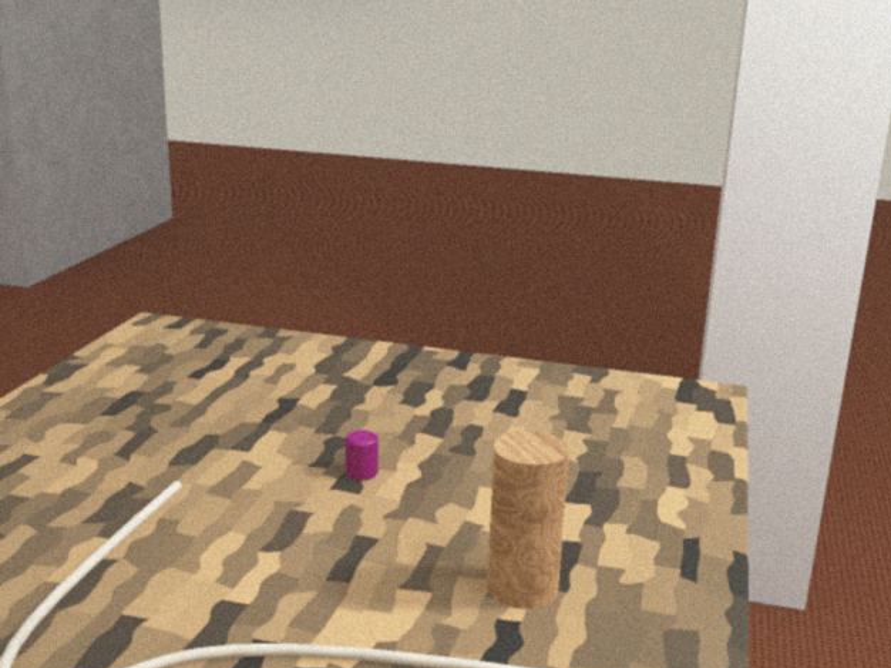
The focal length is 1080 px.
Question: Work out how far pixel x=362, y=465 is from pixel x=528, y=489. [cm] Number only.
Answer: 18

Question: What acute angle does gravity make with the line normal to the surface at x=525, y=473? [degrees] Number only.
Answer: 90

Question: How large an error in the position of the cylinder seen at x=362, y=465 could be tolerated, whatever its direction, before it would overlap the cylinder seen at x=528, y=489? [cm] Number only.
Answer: 14

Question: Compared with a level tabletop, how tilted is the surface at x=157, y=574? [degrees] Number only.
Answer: 0

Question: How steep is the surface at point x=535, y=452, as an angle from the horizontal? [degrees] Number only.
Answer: 0

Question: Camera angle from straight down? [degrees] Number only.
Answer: 70

